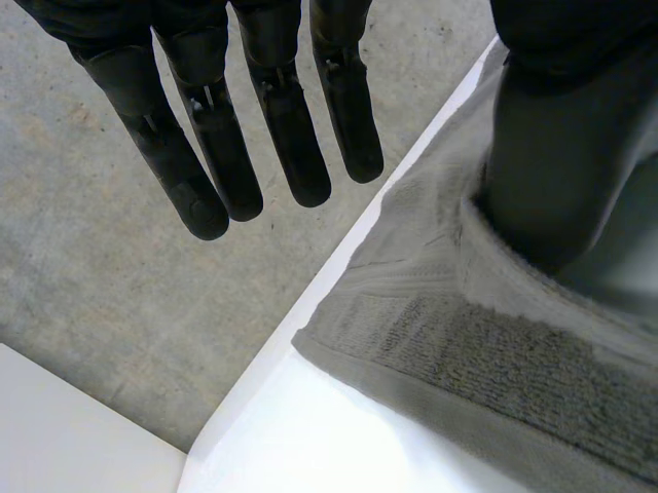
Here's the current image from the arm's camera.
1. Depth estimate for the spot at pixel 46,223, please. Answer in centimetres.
56.3 cm
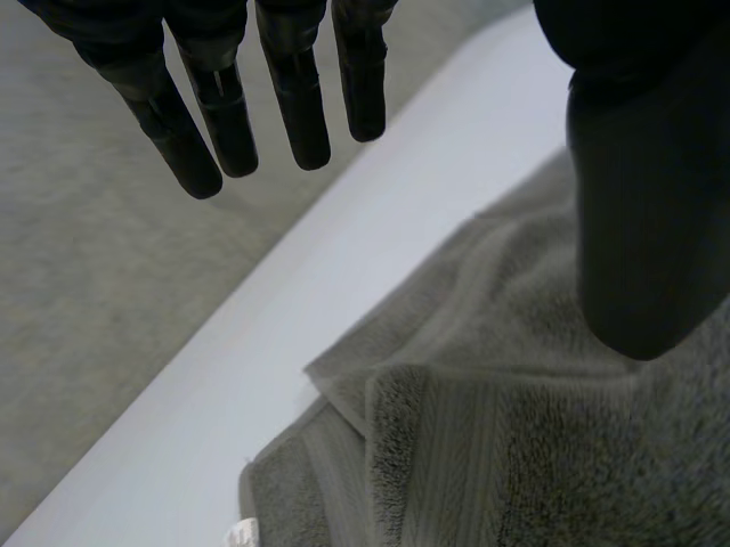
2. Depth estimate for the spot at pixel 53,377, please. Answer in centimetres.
60.5 cm
